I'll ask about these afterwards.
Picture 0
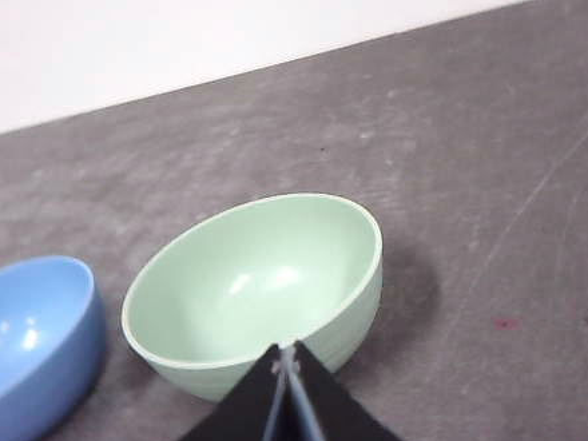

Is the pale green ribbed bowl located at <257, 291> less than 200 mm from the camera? no
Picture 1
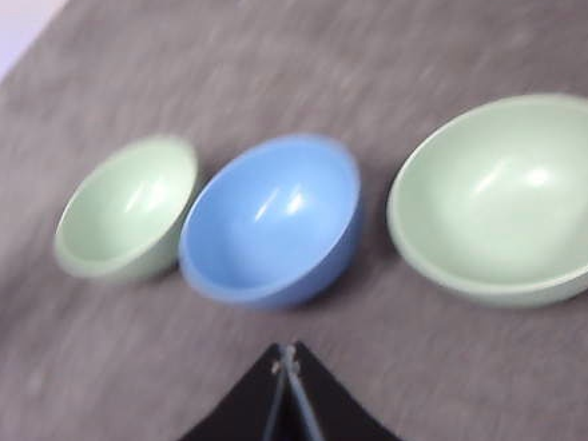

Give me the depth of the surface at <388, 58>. 540 mm
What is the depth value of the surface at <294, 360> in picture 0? 120 mm
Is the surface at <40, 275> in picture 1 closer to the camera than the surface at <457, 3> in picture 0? yes
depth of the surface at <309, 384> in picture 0 108 mm
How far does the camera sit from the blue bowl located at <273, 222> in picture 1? 470 mm
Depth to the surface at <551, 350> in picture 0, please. 270 mm
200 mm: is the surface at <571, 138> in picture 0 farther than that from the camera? yes
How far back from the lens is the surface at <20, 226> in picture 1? 648 mm
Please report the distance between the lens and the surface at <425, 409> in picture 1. 336 mm
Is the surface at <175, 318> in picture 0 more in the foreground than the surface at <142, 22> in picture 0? yes
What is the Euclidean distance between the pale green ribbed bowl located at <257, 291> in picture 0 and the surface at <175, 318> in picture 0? 53 mm
